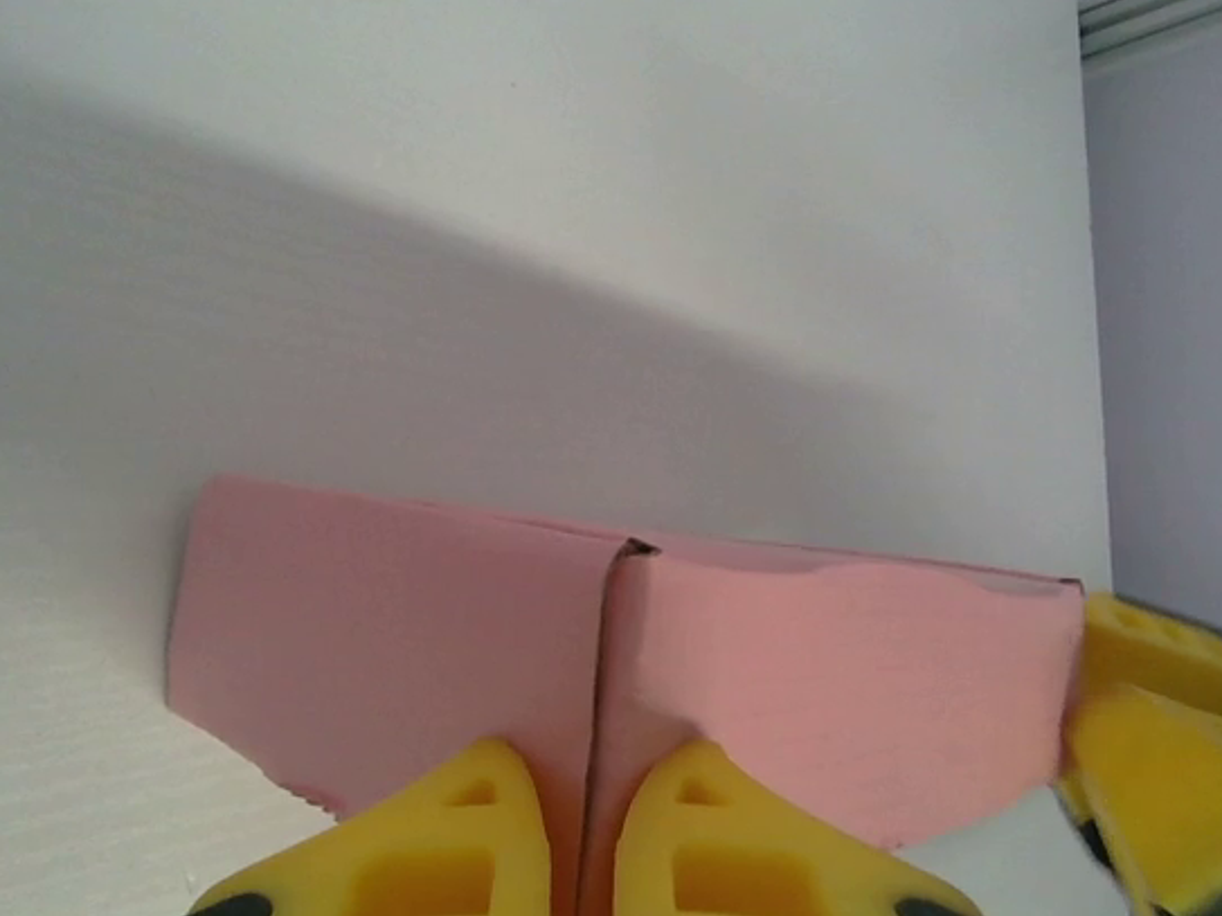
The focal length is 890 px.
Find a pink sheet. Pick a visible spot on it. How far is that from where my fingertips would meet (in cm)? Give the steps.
Where the fingertips would meet: at (595, 802), depth ≈ 9.3 cm
Pink sheet: at (356, 638), depth ≈ 11.5 cm
Forward = object depth − fingertip depth = 11.5 − 9.3 = 2.2 cm
Right of the fingertips ≈ -3.1 cm
Down from the fingertips ≈ -1.3 cm
Total distance = √(forward² + right² + down²) = √(2.2² + (-3.1)² + (-1.3)²) = 4.0 cm
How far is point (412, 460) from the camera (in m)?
0.19
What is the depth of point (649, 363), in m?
0.25
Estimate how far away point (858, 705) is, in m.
0.12
